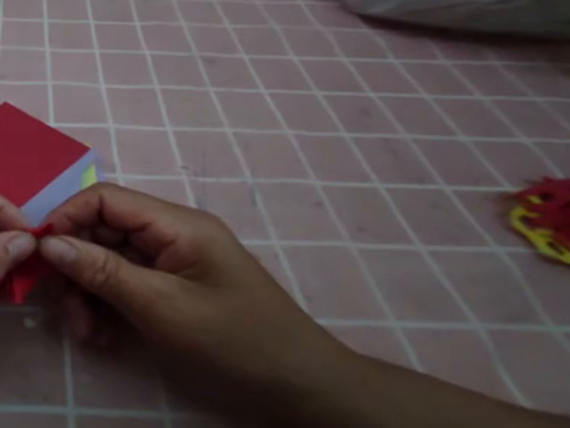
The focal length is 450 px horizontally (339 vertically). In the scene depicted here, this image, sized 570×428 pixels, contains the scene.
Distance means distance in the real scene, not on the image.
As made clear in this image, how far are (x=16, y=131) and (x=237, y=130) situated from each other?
152 mm

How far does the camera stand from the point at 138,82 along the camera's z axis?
32.5 centimetres

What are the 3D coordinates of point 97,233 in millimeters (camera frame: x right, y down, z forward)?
(-72, 19, 213)

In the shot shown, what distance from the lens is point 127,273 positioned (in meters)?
0.192

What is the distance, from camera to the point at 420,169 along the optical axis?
38.8 cm

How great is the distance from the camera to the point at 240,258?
203mm

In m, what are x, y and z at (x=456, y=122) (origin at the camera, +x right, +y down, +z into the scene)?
(0.112, -0.089, 0.430)

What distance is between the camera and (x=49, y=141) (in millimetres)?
255

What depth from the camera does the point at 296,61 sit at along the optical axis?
40.3cm

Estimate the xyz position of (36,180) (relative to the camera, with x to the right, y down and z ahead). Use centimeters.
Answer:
(-11.8, -1.3, 24.0)

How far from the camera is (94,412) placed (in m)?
0.221

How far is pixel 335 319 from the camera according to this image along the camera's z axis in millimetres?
301

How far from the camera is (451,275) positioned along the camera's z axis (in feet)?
1.137
